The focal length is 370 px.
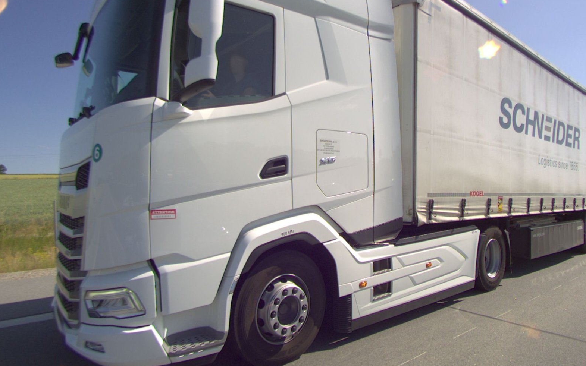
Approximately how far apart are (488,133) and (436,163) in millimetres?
1488

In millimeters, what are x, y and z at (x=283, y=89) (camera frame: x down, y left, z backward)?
(-683, 71, -2835)

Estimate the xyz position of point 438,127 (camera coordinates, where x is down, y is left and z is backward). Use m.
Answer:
(-0.66, -1.81, -4.55)

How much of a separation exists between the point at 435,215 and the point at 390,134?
1183 millimetres

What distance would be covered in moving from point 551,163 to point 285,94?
6540 mm

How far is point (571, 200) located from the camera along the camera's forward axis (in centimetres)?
781

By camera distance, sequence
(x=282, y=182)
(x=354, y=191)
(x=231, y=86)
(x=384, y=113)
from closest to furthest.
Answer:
(x=231, y=86) → (x=282, y=182) → (x=354, y=191) → (x=384, y=113)

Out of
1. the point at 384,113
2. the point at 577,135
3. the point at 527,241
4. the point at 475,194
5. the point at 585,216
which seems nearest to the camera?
the point at 384,113

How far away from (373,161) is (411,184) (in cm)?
70

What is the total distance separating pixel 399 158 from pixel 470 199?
161 cm

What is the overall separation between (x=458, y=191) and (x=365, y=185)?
1794mm

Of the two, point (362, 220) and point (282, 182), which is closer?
point (282, 182)

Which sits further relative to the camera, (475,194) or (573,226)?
(573,226)

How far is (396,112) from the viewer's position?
4.14m

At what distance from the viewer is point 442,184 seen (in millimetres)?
4596

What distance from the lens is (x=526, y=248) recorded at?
22.6 ft

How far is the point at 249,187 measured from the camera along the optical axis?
301cm

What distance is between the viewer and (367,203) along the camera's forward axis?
12.6 feet

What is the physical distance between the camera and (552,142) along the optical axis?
23.5 ft

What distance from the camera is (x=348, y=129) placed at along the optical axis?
367cm

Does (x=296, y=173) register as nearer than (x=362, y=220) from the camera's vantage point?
Yes

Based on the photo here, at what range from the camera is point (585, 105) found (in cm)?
853

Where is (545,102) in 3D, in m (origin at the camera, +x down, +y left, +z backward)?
(-1.47, -4.77, -6.82)
